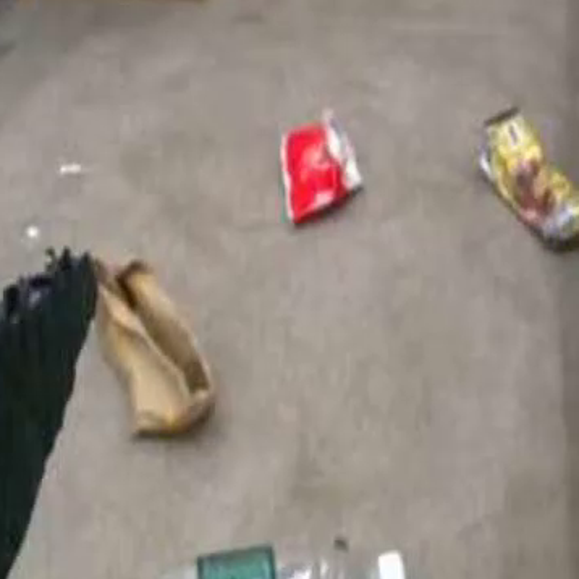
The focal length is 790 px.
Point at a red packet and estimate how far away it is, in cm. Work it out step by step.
Position in the image: (322, 177)
Opposite edges: (284, 181), (351, 149)
Size in pixels = √((351 − 284)² + (181 − 149)²) = 74 px
Real size ≈ 9.0 cm
Distance = focal length × real size / size in pixels = 790 × 9.0 / 74 = 96.1 cm
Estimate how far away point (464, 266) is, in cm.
89.7
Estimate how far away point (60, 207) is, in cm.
101.9
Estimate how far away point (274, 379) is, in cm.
78.0
